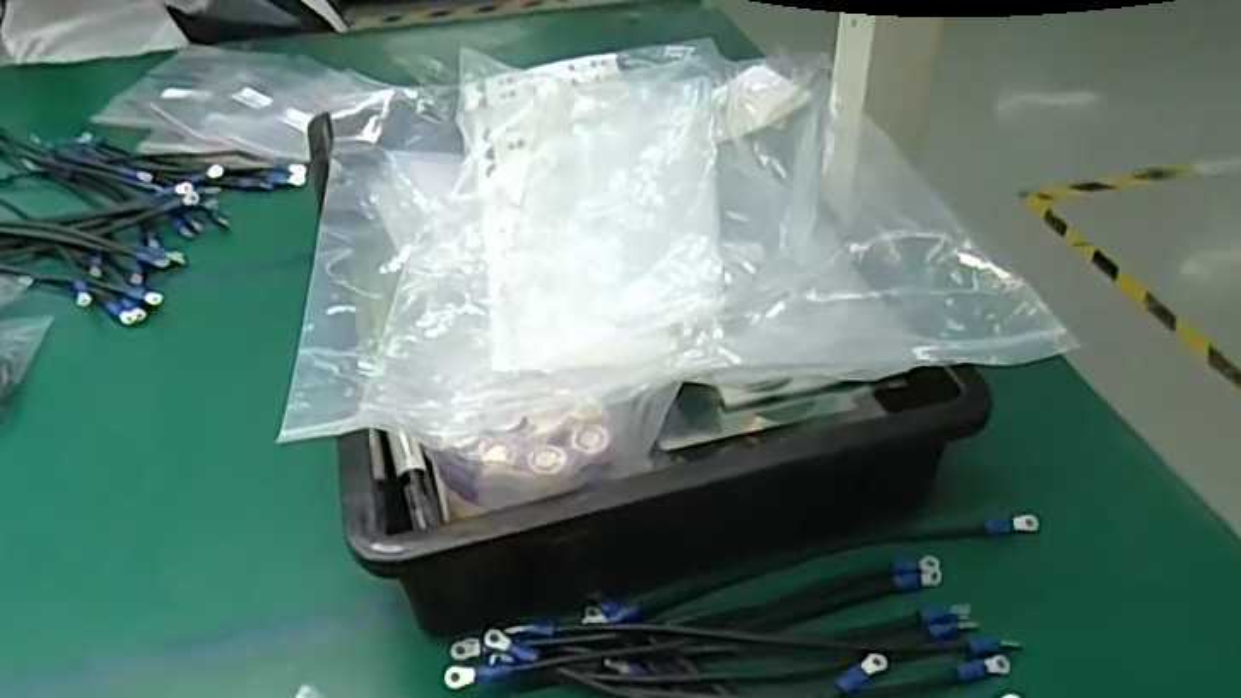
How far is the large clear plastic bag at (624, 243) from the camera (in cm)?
57.1
